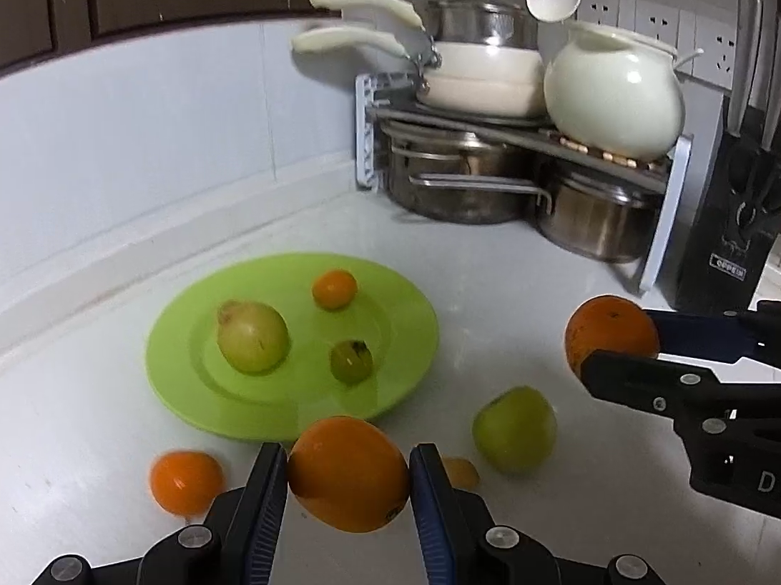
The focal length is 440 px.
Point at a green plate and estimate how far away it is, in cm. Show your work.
Location: (390, 314)
Edge pixels: (151, 383), (430, 306)
Size in the image = sqrt((430 - 151)^2 + (383 - 306)^2) = 289 px
Actual size: about 21.6 cm
Distance from the camera = focal length * actual size / size in the image = 440 * 21.6 / 289 = 32.9 cm
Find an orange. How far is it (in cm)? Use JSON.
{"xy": [346, 469], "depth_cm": 11.0}
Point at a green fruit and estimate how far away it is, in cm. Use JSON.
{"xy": [513, 431], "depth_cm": 21.9}
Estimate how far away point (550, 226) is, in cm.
46.8
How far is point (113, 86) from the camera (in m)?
0.322
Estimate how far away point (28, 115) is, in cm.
27.6
